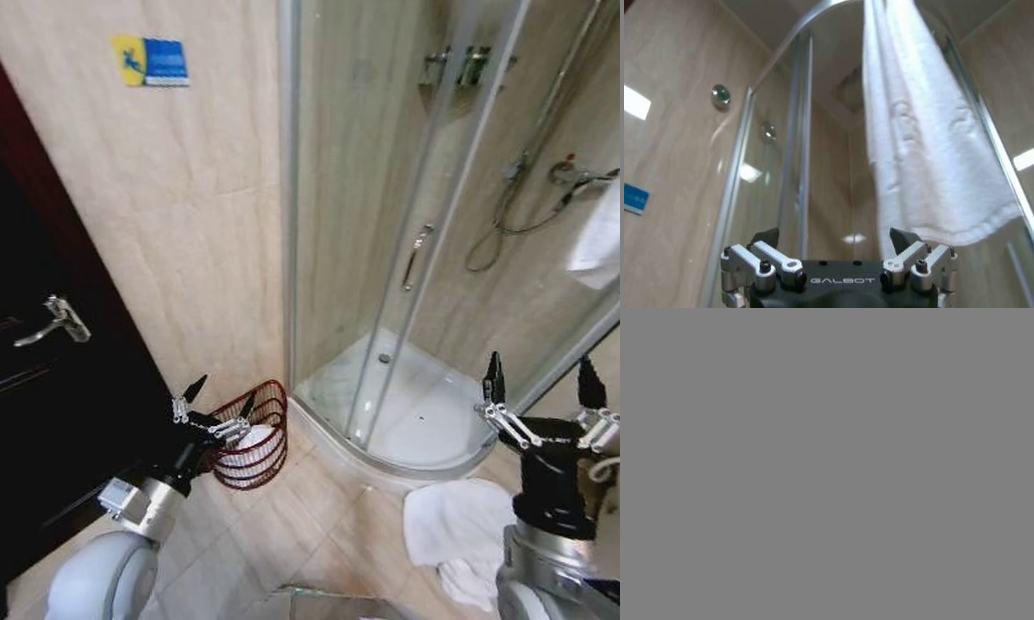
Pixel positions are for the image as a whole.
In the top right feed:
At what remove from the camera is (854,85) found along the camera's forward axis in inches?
52.19

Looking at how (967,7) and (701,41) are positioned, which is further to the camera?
(967,7)

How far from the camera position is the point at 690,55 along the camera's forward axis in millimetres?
1062

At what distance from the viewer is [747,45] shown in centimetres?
137.1

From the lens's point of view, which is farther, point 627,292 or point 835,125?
point 835,125

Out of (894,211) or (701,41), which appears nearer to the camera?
(894,211)

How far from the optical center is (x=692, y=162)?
91.9 centimetres

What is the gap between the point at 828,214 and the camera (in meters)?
1.486

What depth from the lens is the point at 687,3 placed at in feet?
3.742

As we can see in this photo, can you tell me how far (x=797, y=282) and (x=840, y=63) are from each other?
127.8 centimetres

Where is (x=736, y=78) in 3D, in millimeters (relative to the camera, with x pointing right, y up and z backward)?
(-493, 300, -1229)

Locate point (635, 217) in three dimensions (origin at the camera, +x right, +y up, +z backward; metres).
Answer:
(-0.621, -0.152, -0.722)

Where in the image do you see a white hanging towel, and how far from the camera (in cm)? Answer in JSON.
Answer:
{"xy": [924, 147], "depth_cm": 46.3}

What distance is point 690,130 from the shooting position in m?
0.955

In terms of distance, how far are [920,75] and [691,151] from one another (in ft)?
2.856

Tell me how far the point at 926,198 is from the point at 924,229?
0.134ft

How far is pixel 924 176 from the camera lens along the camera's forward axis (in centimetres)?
40.9

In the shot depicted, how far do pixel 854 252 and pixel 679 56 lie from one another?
127.8 centimetres
